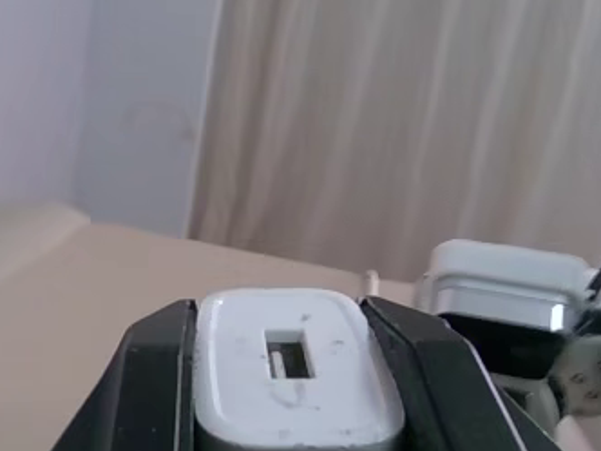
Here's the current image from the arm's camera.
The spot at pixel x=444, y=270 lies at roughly 231 millimeters from the camera.
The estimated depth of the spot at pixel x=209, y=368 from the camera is 77 millimeters.
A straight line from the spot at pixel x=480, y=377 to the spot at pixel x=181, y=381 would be 31 millimeters long.
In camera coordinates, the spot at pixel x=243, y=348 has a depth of 81 millimeters.
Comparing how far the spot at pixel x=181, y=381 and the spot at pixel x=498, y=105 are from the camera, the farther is the spot at pixel x=498, y=105.
